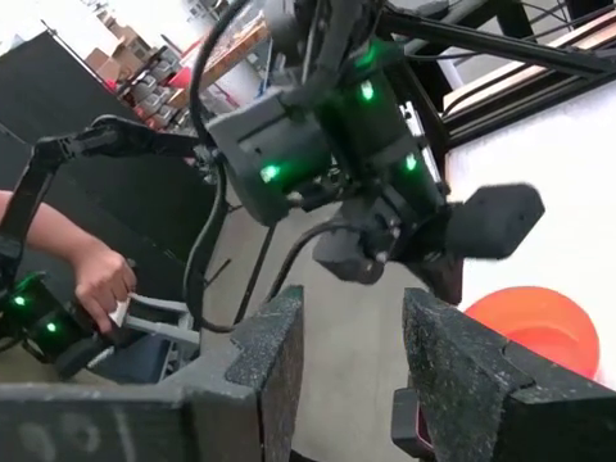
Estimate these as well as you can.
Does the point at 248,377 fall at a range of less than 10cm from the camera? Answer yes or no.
yes

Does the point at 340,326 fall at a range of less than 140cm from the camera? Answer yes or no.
no

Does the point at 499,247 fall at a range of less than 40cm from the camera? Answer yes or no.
yes

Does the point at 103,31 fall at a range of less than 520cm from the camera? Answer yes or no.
yes

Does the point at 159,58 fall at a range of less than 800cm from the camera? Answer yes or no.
yes

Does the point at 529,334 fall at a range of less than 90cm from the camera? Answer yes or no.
yes

